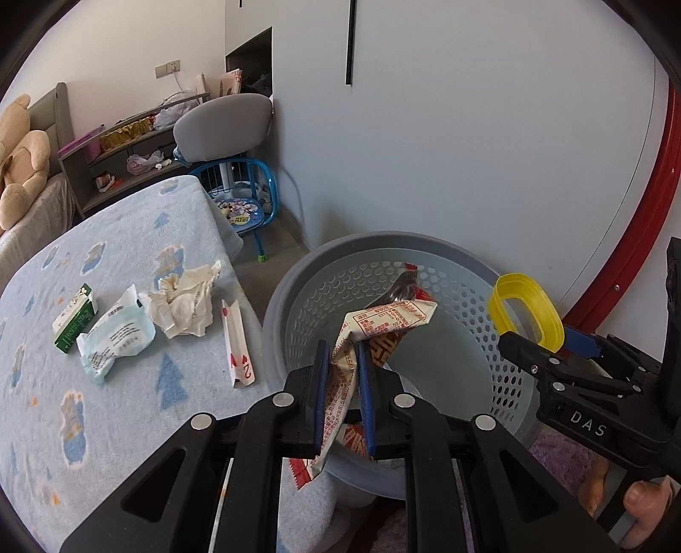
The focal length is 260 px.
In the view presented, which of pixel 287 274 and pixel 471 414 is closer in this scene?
pixel 287 274

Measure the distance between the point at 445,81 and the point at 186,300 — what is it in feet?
1.355

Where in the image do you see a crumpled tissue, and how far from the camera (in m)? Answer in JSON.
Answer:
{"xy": [184, 306], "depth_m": 0.197}

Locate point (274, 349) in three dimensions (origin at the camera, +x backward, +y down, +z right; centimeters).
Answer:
(-17.3, 4.1, -4.6)

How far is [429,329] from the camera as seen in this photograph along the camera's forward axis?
354 mm

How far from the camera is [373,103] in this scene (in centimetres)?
39.1

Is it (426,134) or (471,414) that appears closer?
(471,414)

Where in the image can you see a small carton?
(72, 320)

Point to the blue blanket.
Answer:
[106, 425]

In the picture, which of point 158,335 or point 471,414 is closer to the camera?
point 158,335

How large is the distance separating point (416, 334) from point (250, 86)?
1.466 metres

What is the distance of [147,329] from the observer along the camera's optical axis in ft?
0.637

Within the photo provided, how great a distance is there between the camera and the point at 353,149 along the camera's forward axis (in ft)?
1.665

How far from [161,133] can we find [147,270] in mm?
1347

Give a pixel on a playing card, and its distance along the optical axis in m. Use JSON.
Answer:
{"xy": [236, 345], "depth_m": 0.197}

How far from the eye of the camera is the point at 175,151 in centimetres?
71.2

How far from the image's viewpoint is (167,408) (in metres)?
0.164

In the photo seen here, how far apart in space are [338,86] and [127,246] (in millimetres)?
517

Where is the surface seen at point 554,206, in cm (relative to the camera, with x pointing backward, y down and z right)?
(-21.6, -9.7, 24.5)

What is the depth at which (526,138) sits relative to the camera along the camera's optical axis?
0.208 metres

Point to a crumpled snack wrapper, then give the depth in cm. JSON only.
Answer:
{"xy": [375, 327], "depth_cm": 10.8}

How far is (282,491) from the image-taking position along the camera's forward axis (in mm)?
135

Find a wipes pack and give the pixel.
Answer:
[114, 334]
